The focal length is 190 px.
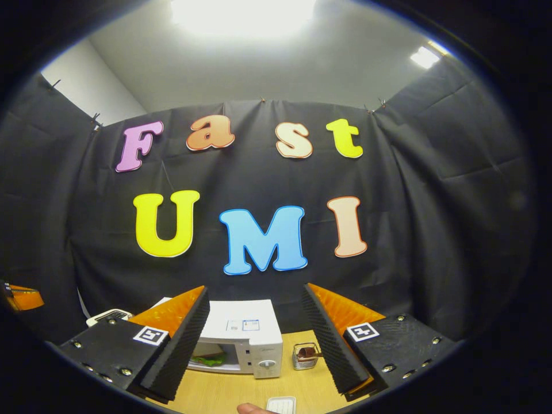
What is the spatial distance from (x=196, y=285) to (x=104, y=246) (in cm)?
50.1

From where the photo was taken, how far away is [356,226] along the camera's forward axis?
819 millimetres

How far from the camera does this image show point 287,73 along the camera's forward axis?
4.858 ft

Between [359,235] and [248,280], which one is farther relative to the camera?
[359,235]

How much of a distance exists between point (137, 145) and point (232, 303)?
3.042 ft

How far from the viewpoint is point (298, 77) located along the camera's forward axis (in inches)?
60.76

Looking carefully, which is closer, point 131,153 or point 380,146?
point 131,153

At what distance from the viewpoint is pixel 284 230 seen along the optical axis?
75.9cm

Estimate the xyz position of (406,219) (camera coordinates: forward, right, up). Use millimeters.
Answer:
(787, 688, -70)

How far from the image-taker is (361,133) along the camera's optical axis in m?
0.938

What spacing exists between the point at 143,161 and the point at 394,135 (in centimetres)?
134.0

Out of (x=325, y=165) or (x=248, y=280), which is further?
(x=325, y=165)

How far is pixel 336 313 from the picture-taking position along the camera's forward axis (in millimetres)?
99

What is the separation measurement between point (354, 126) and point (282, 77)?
4.153 ft

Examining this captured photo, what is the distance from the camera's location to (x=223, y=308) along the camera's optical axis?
1.680 ft

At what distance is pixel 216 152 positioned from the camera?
2.491ft

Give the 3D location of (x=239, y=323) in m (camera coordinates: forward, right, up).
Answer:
(0.412, -0.090, -0.367)

